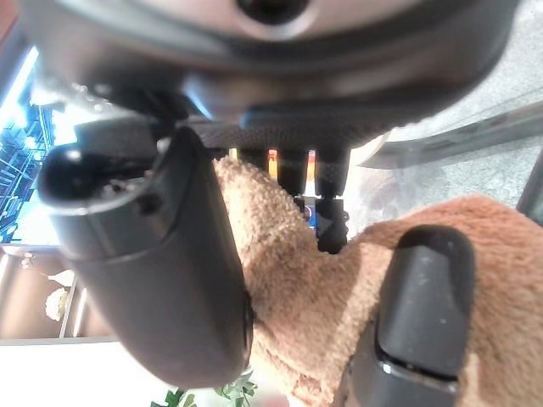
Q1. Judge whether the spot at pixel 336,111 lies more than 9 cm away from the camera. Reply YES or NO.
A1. NO

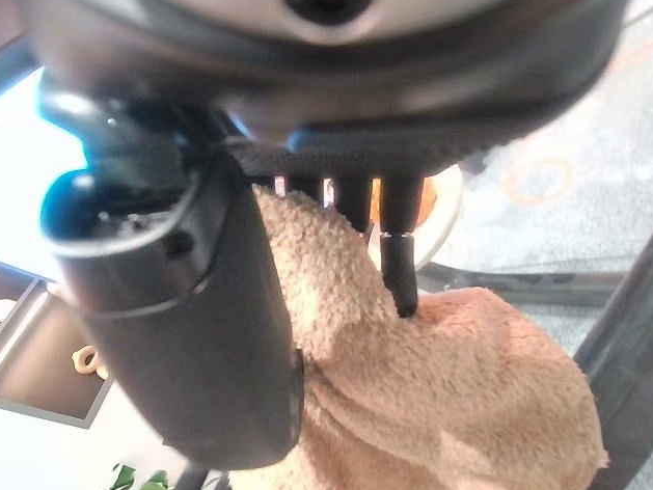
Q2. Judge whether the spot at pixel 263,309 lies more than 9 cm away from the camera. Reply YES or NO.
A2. NO

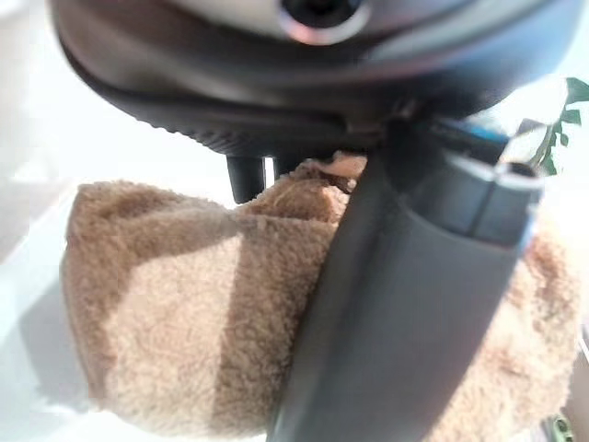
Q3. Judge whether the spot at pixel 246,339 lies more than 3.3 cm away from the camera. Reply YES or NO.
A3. YES

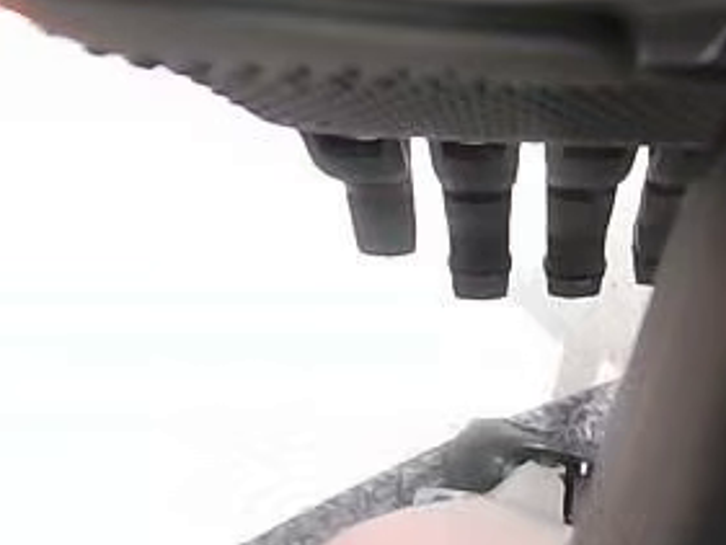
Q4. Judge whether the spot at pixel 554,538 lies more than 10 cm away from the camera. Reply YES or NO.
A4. YES

